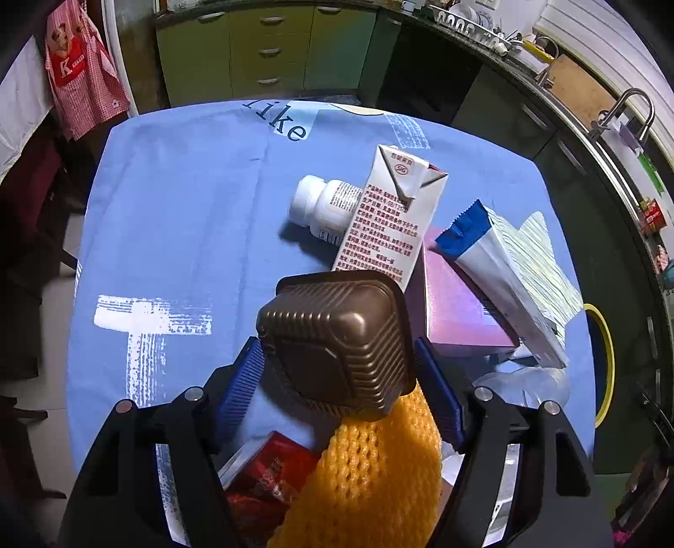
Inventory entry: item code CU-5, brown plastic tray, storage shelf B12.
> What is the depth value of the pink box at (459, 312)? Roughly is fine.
around 140 mm
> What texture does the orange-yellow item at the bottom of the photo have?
It has a bumpy, net-like foam texture.
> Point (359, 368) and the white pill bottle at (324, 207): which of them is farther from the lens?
the white pill bottle at (324, 207)
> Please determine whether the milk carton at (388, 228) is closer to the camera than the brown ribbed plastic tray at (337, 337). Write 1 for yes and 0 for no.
0
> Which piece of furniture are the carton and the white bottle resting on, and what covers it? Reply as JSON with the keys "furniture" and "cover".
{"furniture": "table", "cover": "blue cloth"}
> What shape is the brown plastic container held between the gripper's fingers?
It is a rounded rectangular box shape.
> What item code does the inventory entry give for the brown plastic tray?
CU-5
